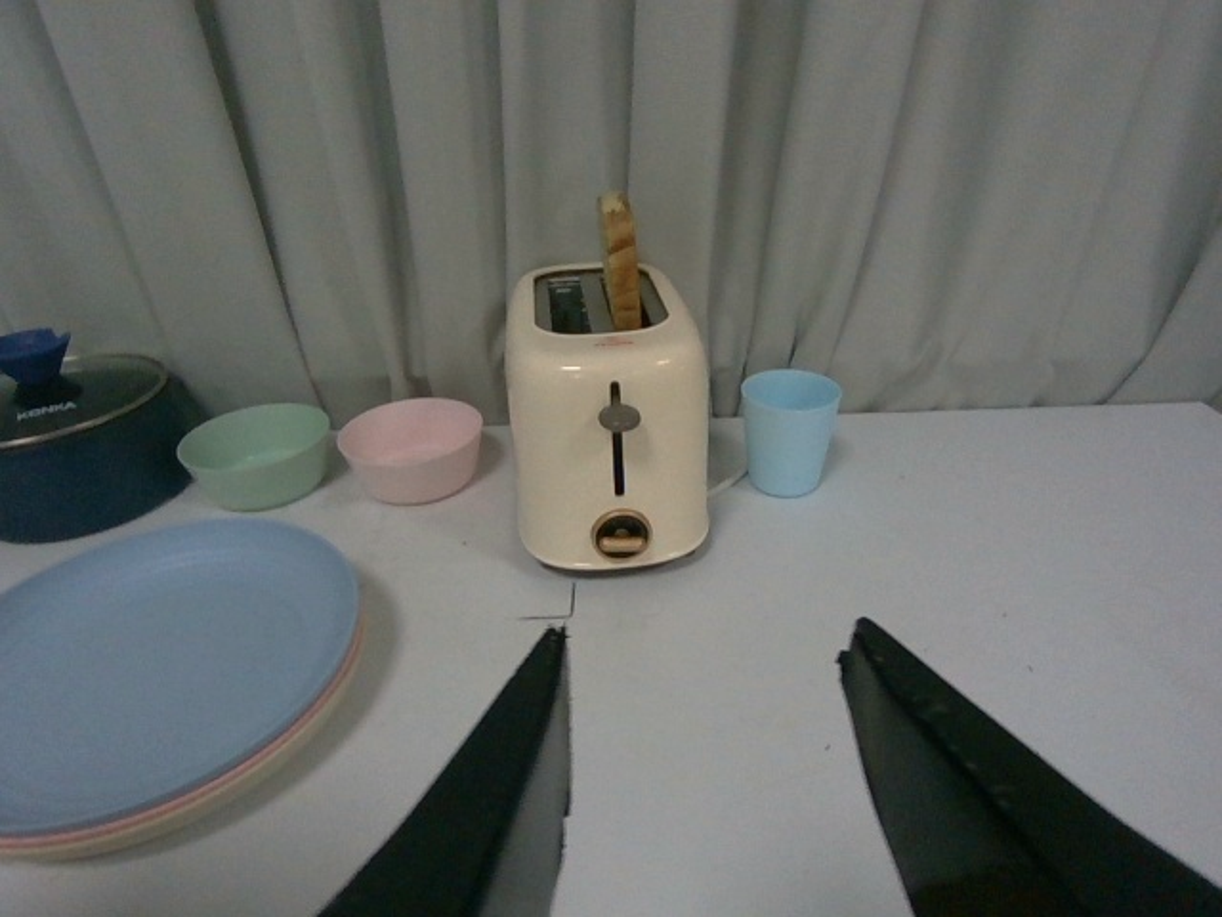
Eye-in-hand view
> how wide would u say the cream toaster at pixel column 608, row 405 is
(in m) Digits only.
0.127
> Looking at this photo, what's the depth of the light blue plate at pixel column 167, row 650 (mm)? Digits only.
474
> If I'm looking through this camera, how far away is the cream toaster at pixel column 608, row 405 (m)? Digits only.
0.454
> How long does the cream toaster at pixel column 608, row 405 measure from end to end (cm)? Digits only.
19.0
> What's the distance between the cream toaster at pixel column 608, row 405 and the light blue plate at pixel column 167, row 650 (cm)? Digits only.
31.7
